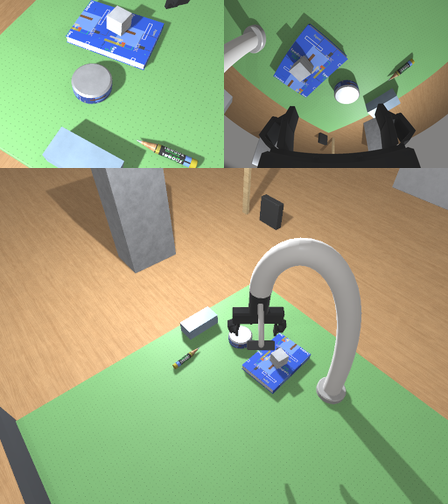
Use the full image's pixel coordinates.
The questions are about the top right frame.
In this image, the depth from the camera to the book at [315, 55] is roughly 270 mm.
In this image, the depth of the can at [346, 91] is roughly 332 mm.
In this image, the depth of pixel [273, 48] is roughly 270 mm.
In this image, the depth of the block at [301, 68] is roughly 246 mm.
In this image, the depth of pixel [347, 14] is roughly 224 mm.
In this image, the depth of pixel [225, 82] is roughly 1373 mm.
